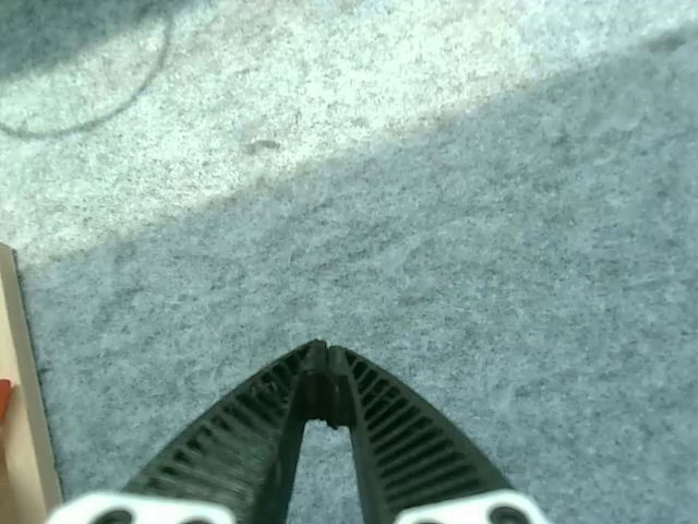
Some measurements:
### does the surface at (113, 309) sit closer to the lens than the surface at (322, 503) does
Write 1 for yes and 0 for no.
0

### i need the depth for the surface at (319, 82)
19.1 cm

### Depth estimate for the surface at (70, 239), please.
18.5 cm

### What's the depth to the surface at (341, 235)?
17.4 cm

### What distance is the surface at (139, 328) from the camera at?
17.3 cm

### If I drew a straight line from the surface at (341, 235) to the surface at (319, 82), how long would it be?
6.3 cm

